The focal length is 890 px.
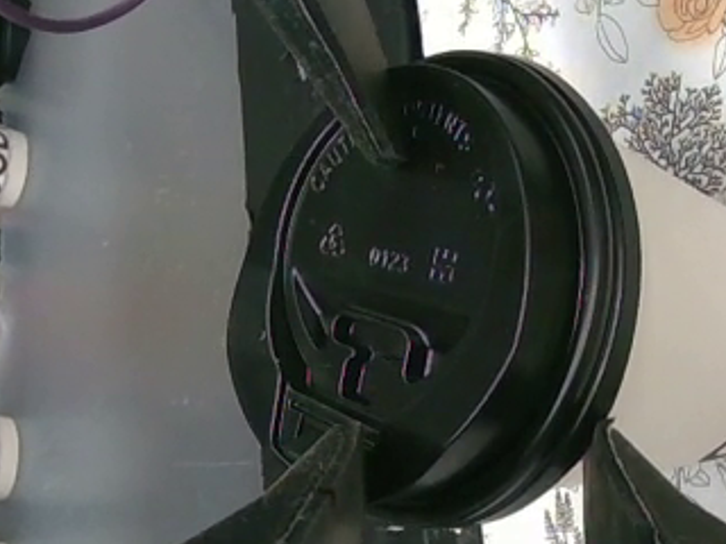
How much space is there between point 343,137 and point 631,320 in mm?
67

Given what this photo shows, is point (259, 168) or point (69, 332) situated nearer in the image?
point (259, 168)

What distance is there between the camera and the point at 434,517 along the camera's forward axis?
14.5 cm

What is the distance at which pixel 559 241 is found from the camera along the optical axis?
13.4cm

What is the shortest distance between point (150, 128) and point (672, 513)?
497 mm

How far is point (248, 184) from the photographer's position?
449 mm

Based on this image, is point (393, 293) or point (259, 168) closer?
point (393, 293)

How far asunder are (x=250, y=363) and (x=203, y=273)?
306mm

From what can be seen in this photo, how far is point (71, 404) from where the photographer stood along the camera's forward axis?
602 mm

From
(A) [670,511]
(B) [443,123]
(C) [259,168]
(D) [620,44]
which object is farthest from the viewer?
(C) [259,168]

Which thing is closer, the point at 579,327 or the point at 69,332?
the point at 579,327

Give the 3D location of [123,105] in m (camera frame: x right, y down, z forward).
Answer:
(-0.147, -0.104, 0.592)

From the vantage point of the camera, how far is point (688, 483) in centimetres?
23.1

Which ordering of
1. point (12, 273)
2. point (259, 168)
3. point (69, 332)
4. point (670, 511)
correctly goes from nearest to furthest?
point (670, 511), point (259, 168), point (69, 332), point (12, 273)

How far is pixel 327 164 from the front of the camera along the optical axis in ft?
0.57

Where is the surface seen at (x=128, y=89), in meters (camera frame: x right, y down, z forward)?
(-0.144, -0.113, 0.592)

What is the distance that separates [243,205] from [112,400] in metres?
0.17

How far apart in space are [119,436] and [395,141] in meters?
0.43

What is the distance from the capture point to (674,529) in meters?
0.09

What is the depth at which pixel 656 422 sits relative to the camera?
0.16 meters

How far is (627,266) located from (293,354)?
0.218 feet

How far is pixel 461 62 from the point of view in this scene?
0.529 feet

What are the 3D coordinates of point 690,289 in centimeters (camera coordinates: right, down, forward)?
(6.0, 0.3, 15.8)
